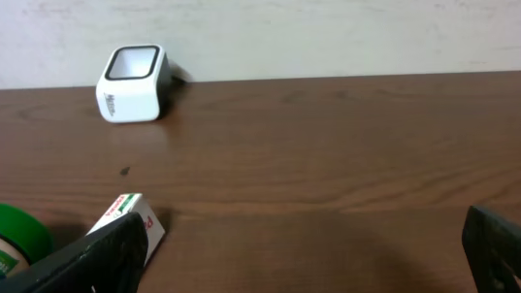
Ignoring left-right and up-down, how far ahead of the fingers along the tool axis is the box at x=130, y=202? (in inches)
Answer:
~5.5 in
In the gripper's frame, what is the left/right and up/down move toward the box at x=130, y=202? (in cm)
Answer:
14.3 cm to the left, then 10.0 cm down
